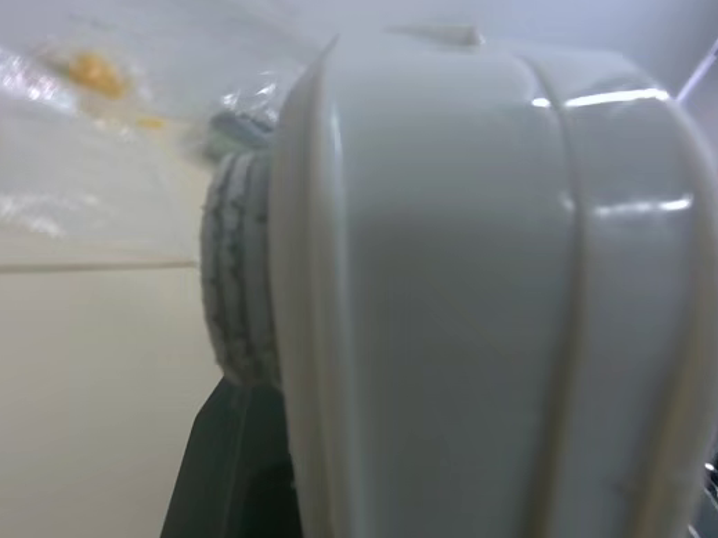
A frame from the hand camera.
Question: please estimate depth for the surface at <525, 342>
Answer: 5.5cm, roughly.

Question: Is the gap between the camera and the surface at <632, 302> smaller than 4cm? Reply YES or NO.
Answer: NO

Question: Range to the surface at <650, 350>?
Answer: About 5.5cm from the camera.

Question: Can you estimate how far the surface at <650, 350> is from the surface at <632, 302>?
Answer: The distance is about 0.6cm.

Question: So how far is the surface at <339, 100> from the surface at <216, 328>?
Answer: The distance is about 2.8cm.

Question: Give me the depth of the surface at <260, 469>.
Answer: Estimated at 6.2cm.

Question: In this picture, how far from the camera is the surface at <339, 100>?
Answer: 5.8cm.

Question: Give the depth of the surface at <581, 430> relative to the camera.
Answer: 5.7cm from the camera.

